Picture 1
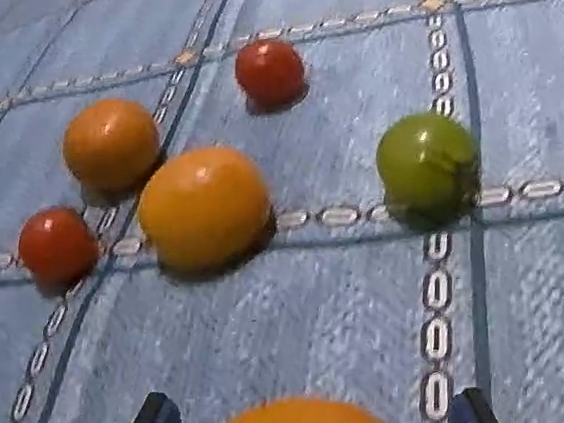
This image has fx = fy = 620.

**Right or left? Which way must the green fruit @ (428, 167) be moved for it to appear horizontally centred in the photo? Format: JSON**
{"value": "left"}

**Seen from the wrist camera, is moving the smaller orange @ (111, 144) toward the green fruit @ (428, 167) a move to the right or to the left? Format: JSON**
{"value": "right"}

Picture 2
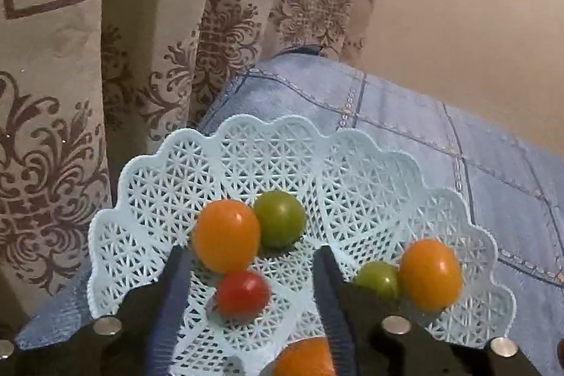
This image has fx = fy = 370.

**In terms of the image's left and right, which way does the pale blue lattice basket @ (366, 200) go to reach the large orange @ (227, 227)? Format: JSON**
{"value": "left"}

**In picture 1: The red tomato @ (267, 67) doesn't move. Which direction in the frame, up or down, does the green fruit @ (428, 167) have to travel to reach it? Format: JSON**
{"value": "up"}

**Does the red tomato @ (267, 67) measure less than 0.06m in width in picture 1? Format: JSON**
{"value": true}

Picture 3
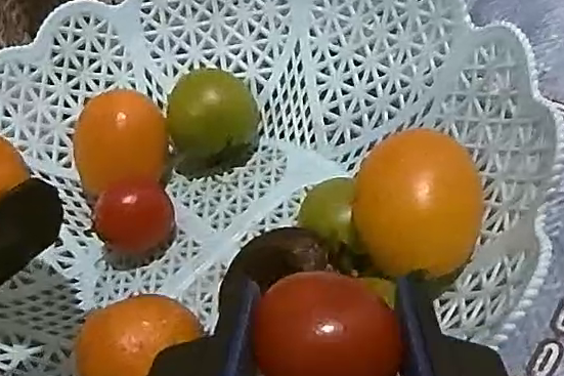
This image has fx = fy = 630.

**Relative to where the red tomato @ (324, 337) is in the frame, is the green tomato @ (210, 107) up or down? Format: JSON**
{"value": "up"}

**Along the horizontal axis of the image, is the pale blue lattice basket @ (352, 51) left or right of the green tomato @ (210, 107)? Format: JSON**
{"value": "right"}

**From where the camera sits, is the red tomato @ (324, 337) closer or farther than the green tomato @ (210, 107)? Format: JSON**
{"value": "closer"}

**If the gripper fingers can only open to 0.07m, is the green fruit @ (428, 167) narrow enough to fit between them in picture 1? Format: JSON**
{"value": true}

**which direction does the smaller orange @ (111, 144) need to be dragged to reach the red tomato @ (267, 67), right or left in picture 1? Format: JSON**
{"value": "right"}

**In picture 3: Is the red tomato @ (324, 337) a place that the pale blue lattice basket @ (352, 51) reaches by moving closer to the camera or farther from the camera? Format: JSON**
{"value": "closer"}

